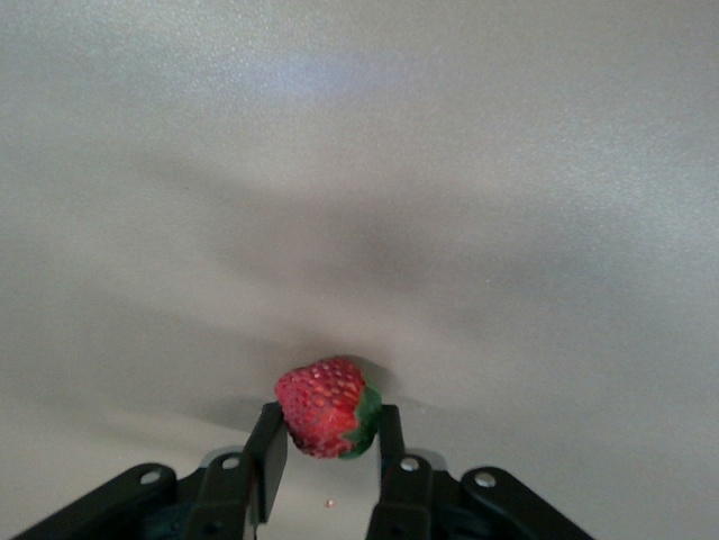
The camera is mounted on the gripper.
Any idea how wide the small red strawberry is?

For the small red strawberry, the width is 32 millimetres.

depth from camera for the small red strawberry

The depth of the small red strawberry is 136 millimetres.

